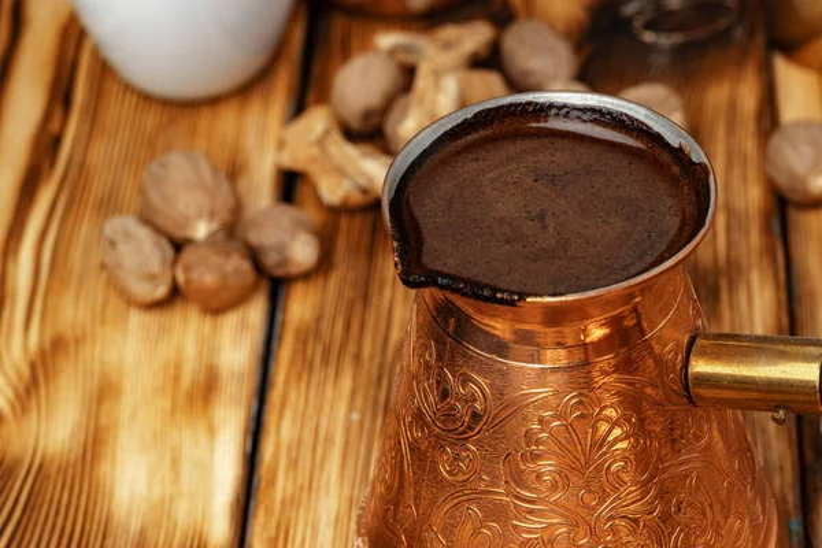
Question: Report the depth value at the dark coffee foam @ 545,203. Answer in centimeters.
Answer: 37.3 centimeters

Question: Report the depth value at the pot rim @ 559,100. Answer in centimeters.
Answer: 38.7 centimeters

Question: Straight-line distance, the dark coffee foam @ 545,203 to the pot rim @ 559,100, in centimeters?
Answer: 2.7 centimeters

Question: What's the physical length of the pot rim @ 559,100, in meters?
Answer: 0.070 meters

